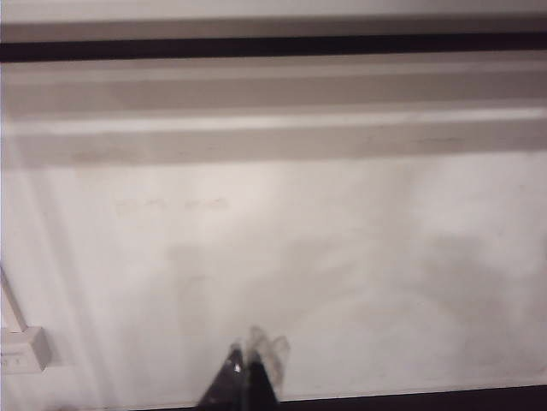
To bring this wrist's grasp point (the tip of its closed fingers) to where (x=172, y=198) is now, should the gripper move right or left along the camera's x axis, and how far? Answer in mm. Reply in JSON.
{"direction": "left", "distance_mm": 155}

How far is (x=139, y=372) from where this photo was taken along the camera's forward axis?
32.95 inches

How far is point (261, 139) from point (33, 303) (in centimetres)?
52.5

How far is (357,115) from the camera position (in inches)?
22.86

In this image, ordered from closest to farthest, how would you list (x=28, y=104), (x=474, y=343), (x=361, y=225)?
(x=28, y=104) < (x=361, y=225) < (x=474, y=343)

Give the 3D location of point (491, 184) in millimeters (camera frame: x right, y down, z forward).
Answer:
(363, -39, 664)

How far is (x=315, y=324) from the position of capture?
0.805m

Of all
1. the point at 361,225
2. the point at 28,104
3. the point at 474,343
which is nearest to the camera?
the point at 28,104

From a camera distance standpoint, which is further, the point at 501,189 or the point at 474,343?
the point at 474,343

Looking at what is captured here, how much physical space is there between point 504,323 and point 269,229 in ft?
1.909

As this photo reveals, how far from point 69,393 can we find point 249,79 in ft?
2.590

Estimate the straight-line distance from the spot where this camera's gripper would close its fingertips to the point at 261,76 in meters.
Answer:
0.410

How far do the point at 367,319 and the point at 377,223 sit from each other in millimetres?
239

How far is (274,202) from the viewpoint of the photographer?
0.648 meters

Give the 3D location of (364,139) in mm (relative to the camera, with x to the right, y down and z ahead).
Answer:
(132, -106, 602)

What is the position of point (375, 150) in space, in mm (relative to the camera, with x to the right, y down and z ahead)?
(153, -90, 613)

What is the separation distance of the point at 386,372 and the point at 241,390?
0.806 meters

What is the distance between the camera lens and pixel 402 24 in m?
0.252

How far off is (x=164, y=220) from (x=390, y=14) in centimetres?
50.9

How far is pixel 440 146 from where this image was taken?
0.619 m

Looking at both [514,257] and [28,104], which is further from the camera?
[514,257]

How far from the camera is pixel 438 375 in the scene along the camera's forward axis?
3.051 ft

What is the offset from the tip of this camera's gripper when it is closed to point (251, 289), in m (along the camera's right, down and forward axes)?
(-0.035, 0.074, 0.525)

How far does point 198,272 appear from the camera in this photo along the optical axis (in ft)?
2.333

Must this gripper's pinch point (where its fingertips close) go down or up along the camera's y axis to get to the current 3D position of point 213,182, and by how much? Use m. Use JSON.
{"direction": "up", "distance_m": 0.124}

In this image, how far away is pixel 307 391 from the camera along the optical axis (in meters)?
0.920

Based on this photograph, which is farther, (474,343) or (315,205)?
(474,343)
